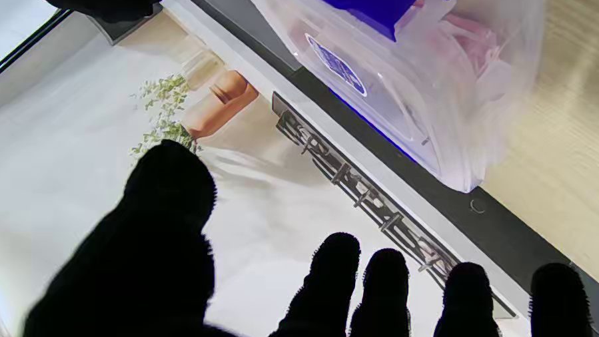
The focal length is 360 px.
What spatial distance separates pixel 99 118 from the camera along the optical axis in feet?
2.52

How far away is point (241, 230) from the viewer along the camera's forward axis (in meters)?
0.58

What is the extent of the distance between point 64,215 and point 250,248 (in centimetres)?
38.0

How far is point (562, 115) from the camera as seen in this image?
0.593 ft

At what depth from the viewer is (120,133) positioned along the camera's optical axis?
0.73 metres

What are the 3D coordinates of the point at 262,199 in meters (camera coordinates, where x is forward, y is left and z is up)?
(0.593, 0.057, -0.050)

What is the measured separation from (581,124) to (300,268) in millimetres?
419

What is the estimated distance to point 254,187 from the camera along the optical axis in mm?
603

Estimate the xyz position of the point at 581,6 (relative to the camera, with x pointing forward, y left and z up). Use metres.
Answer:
(0.127, -0.106, 0.061)

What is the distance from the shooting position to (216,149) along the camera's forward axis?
2.107ft

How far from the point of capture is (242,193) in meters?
0.60

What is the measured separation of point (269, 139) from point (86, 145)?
37.8 centimetres

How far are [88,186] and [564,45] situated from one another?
0.76 meters

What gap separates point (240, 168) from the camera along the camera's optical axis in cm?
62.1

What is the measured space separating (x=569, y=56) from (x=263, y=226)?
47.9 cm

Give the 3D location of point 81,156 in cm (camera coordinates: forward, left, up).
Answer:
(74.2, 41.4, 2.2)

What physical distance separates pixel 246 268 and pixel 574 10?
498 millimetres

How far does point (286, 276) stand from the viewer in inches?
20.79
